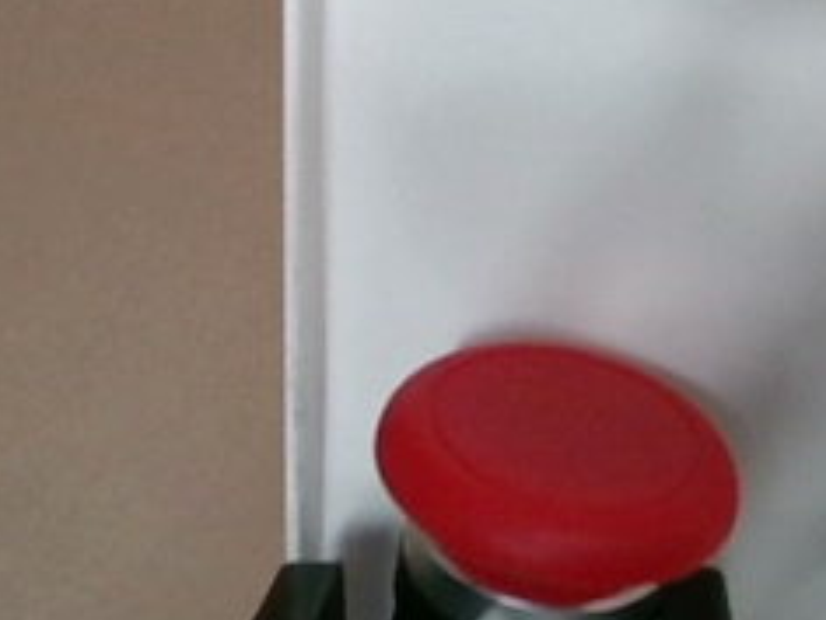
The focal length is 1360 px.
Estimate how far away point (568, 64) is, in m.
0.140
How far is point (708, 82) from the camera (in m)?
0.138
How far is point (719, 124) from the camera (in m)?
0.140
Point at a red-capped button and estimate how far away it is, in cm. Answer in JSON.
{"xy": [561, 474], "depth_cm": 13.1}
